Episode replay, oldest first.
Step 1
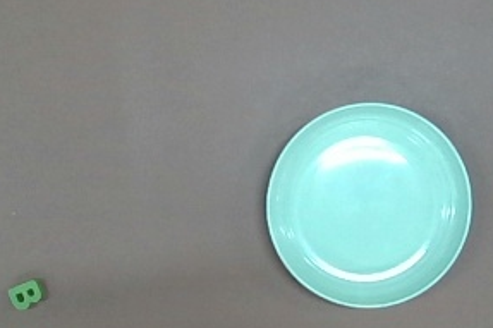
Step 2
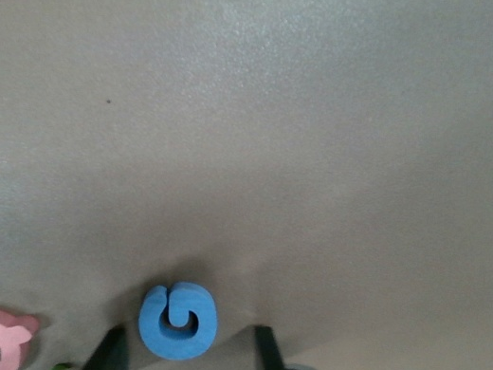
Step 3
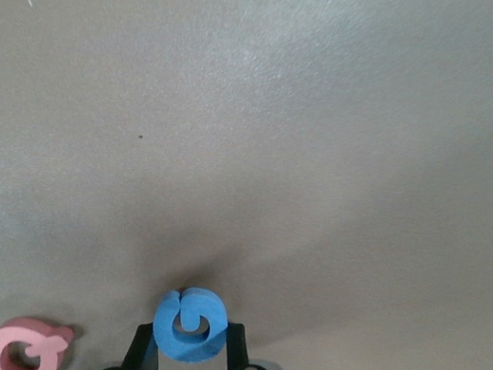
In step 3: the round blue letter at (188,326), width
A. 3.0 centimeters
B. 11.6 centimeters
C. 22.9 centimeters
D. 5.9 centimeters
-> A
